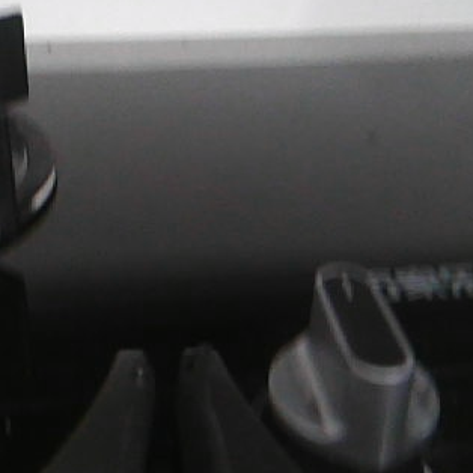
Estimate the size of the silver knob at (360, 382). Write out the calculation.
Physical size ≈ 3.7 cm
Edge pixels: (324, 454), (394, 315)
Size in pixels = √((394 − 324)² + (454 − 315)²) = 156 px
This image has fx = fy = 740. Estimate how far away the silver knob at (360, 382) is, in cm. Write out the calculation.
Depth = focal length × physical size ÷ size in pixels = 740 × 3.7 ÷ 156 = 17.6 cm
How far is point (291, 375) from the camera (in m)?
0.192
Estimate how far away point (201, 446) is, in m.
0.085
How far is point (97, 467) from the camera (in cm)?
7.9
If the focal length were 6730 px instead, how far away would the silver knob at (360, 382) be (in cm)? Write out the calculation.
Depth = focal length × physical size ÷ size in pixels = 6730 × 3.7 ÷ 156 = 159.6 cm
